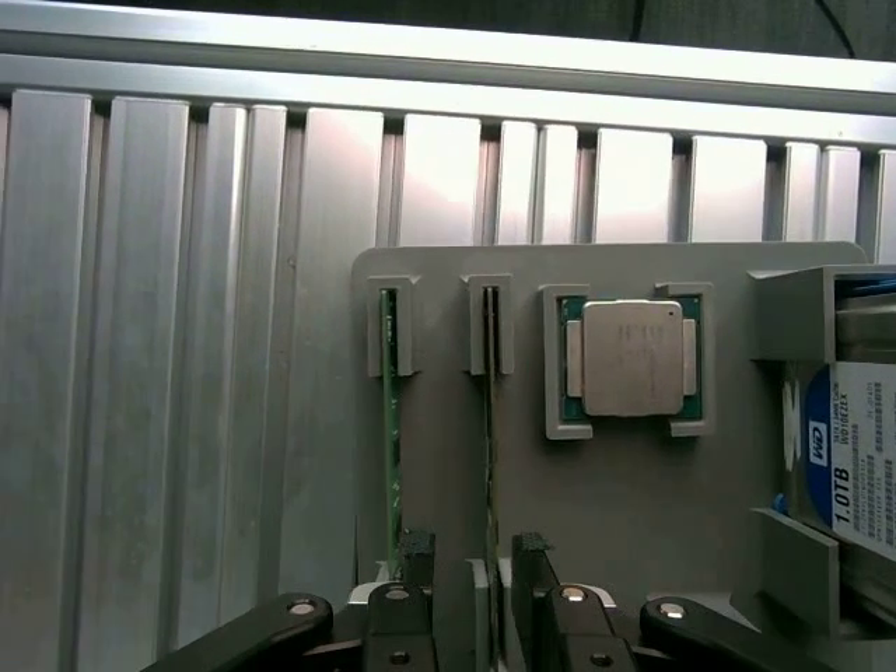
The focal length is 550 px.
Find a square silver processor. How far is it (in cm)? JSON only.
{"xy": [632, 357], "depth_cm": 20.3}
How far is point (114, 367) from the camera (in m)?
0.223
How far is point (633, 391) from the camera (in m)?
0.203
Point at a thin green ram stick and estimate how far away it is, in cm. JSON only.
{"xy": [490, 420], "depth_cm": 20.7}
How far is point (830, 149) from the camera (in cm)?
23.0
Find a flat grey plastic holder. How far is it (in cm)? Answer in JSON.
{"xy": [616, 490], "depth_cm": 21.7}
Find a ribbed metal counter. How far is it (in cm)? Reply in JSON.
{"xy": [167, 350], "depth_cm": 22.4}
